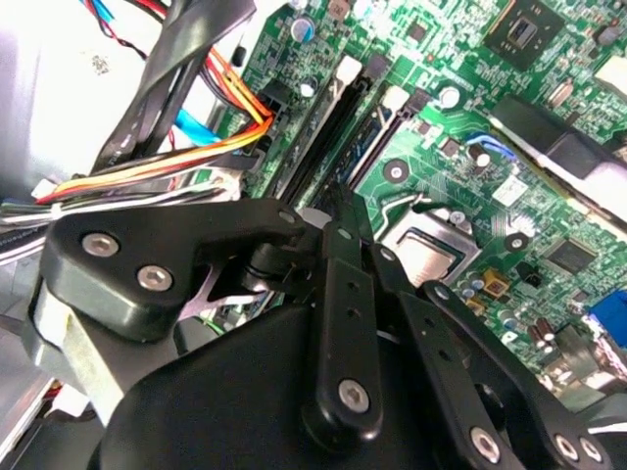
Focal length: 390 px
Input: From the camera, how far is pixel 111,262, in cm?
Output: approx. 7.2 centimeters
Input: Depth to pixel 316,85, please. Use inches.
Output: approx. 6.3 inches
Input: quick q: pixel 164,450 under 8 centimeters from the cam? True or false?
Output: true
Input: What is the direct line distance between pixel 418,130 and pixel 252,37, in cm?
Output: approx. 7.9 centimeters
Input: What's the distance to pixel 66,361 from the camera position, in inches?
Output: approx. 3.2 inches
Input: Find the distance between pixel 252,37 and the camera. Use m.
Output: approx. 0.153 meters
